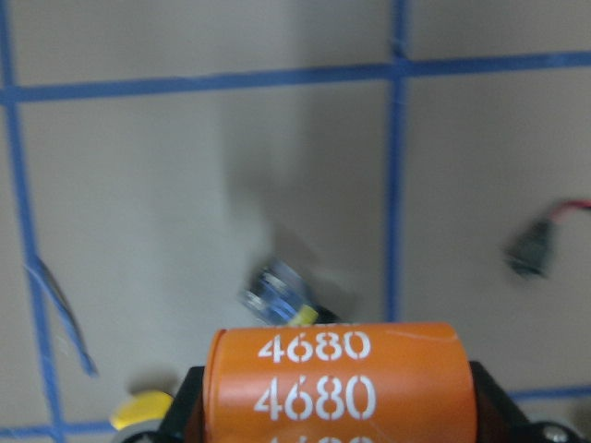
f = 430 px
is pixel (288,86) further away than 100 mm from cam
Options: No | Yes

Yes

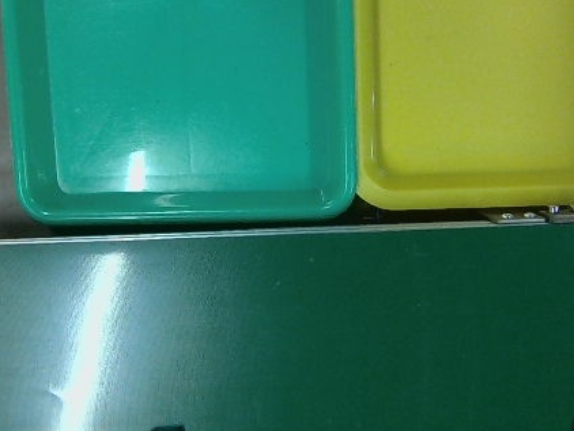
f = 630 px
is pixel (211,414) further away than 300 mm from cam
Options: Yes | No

Yes

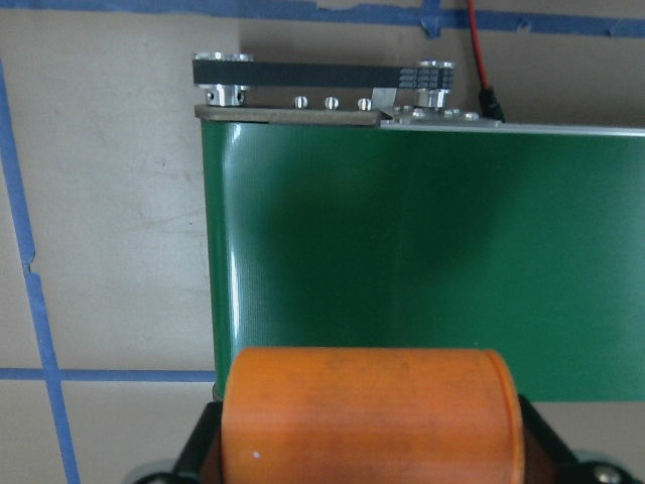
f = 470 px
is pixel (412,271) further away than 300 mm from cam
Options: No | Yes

No

